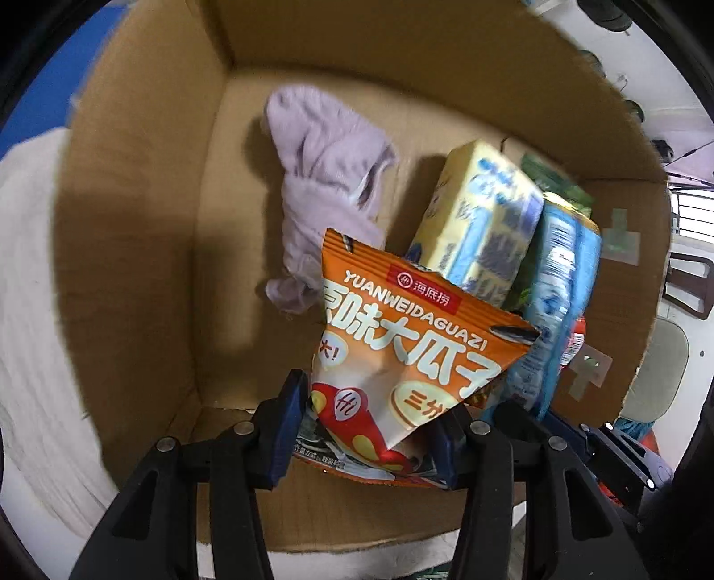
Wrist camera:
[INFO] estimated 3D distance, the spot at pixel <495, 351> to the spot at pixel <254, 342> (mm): 129
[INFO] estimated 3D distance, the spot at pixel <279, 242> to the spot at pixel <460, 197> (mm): 95
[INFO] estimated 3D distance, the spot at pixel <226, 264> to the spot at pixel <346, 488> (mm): 140
